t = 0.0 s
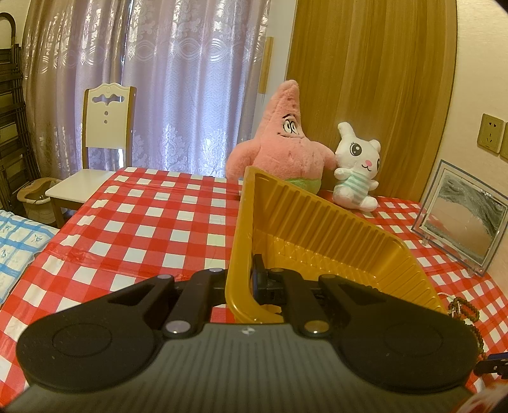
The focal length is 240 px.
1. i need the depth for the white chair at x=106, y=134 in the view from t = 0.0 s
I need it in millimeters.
1163 mm
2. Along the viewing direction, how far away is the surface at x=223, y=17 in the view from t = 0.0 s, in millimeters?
992 mm
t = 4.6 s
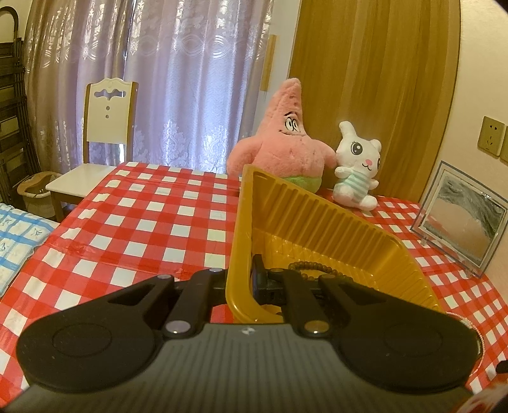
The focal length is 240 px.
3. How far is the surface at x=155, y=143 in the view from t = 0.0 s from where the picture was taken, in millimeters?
1300 mm
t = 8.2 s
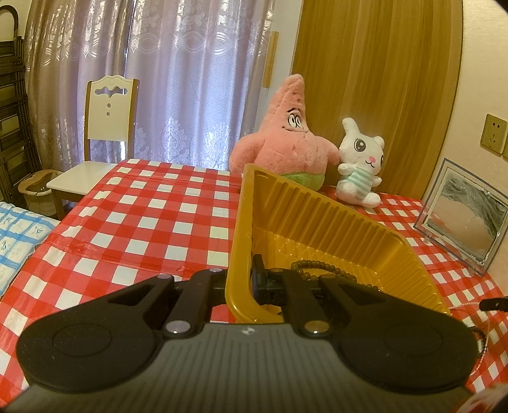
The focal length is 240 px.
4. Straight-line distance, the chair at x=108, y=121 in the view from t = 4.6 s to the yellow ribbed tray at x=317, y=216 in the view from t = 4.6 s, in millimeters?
1318 mm
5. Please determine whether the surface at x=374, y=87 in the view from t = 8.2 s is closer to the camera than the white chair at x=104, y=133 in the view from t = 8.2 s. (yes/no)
yes
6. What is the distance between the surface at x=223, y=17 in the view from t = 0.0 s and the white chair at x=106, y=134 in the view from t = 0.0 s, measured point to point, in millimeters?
938 mm
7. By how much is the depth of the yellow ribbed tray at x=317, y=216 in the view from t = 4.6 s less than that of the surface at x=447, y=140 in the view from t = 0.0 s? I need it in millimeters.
196 mm
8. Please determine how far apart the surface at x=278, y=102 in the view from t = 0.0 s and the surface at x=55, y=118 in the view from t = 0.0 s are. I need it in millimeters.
1603 mm
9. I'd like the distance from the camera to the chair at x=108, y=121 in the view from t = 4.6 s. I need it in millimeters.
1135 mm
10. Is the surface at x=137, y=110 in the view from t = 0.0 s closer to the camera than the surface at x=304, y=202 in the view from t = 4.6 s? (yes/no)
no
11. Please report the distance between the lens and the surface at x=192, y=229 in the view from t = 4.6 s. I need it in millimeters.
345 mm
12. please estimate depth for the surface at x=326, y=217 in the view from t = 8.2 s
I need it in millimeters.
286 mm
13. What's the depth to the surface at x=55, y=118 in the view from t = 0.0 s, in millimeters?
1147 mm
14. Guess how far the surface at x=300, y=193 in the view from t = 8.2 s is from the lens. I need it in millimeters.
278 mm
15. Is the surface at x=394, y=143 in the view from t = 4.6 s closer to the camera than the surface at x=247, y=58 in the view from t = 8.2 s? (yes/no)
yes
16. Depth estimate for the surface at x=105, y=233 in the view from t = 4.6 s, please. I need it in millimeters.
291 mm
